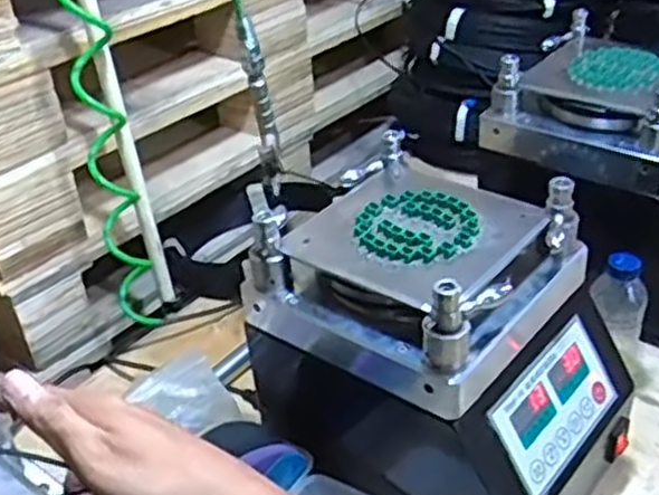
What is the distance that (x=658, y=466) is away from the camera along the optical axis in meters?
0.787

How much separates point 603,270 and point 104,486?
578 mm

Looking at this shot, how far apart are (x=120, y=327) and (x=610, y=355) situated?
670 mm

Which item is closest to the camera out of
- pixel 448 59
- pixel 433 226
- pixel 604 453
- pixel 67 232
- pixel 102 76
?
pixel 433 226

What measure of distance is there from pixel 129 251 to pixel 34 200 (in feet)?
0.423

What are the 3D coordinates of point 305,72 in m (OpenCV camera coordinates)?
(-0.037, -0.271, 1.258)

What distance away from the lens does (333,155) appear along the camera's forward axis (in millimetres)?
1525

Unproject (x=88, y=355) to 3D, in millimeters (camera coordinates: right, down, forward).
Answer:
(-321, 145, 1081)

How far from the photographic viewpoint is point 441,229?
2.201ft

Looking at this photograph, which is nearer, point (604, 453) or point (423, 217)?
point (423, 217)

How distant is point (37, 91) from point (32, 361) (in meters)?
0.336

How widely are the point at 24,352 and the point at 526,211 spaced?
66.1cm

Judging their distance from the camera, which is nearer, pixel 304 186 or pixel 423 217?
pixel 423 217

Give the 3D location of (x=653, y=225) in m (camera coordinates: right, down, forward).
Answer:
(0.348, -0.024, 0.860)

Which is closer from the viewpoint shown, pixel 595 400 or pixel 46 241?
pixel 595 400

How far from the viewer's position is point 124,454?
40.8cm

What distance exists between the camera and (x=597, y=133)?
2.895ft

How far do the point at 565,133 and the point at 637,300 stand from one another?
0.203 meters

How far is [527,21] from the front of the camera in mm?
1182

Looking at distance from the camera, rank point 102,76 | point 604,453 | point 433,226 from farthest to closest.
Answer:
1. point 102,76
2. point 604,453
3. point 433,226

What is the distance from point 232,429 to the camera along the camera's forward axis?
735 mm

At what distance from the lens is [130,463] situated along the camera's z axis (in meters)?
0.404

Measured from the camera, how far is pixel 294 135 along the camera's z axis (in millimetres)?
1285
